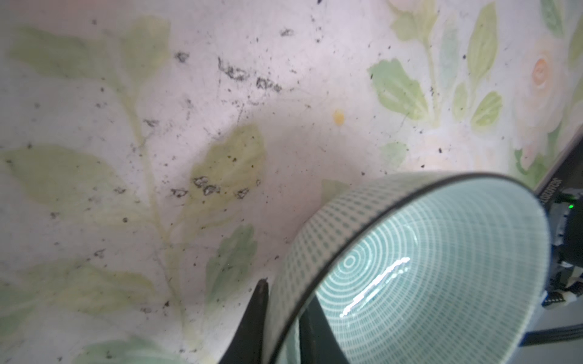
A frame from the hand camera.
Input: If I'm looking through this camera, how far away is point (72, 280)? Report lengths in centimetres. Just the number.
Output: 8.5
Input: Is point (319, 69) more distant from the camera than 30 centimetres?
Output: No.
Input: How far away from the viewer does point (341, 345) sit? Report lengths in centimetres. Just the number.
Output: 12.0
